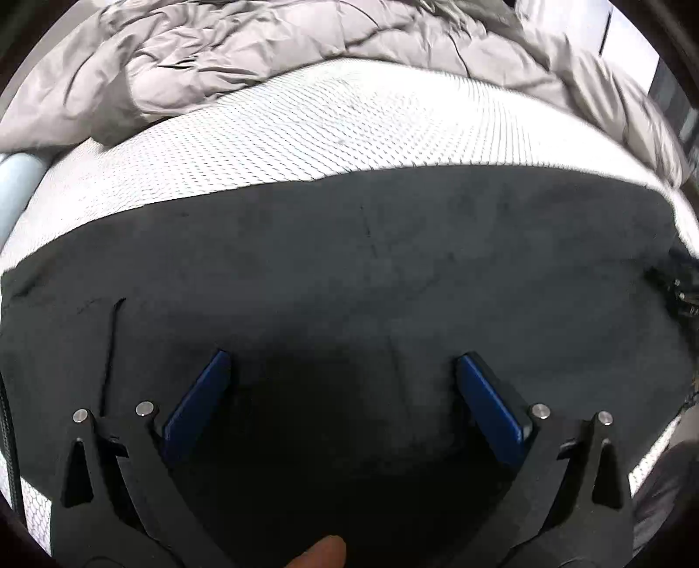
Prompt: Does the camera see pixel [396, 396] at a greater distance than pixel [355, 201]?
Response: No.

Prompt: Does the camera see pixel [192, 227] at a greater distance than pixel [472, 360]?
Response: Yes.

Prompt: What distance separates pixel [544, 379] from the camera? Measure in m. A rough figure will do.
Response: About 0.11 m.

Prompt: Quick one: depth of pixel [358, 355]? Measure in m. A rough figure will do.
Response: About 0.12 m.

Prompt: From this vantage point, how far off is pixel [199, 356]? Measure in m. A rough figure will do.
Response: About 0.12 m.

